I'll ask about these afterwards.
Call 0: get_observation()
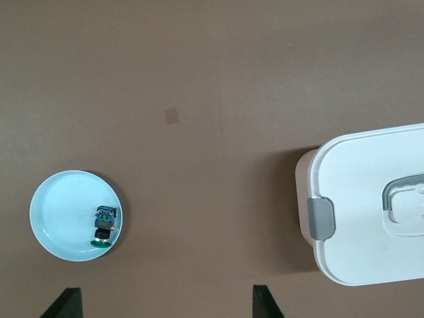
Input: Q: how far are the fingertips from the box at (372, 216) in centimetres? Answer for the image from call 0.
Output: 39.6 cm in a straight line.
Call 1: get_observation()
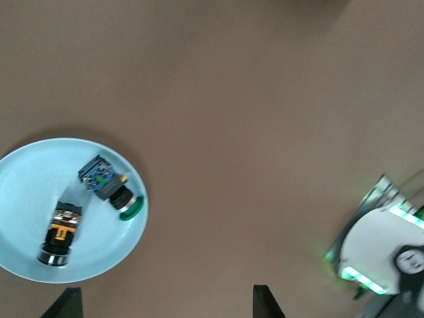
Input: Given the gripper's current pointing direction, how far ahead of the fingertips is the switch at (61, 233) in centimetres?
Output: Still 16.3 cm.
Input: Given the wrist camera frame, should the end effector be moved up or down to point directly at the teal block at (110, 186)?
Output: Move up in the image.
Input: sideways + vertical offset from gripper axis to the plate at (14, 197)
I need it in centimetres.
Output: Correction is 18.3 cm to the left and 3.2 cm up.
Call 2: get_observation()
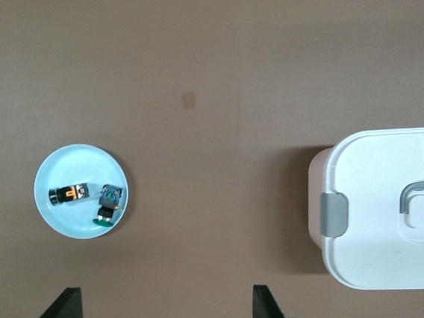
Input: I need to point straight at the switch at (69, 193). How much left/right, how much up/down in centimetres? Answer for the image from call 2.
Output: Adjust 21.7 cm to the left and 0.6 cm up.
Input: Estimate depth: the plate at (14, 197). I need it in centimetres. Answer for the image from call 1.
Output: Roughly 32.0 cm from the viewpoint.
